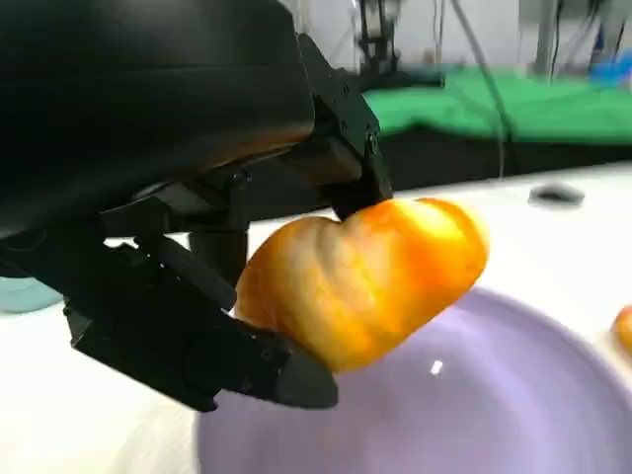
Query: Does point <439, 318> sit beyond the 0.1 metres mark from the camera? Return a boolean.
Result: true
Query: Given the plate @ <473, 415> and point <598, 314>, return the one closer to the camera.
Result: the plate @ <473, 415>
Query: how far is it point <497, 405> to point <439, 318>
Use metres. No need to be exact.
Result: 0.06 metres
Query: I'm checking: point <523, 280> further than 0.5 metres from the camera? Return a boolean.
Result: false
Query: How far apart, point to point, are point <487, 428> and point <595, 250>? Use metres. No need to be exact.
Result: 0.24 metres
